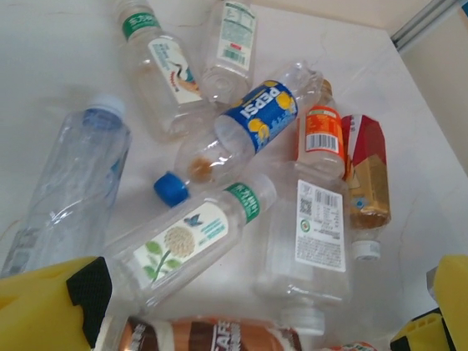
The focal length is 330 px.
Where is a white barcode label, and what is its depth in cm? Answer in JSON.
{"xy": [319, 243], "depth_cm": 32.0}
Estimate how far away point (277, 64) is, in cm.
49.5
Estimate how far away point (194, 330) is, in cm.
23.1
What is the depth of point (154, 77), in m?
0.319
